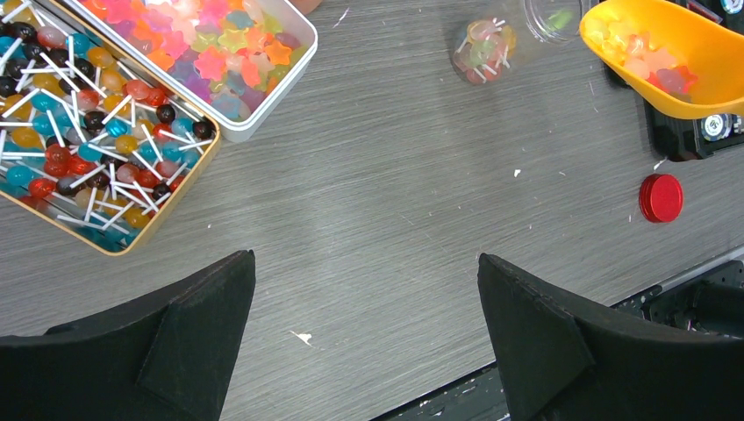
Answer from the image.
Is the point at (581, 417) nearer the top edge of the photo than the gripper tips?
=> no
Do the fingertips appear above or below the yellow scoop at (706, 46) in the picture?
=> below
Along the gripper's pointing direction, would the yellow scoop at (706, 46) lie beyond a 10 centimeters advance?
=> yes
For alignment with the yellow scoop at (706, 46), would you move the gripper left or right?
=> right
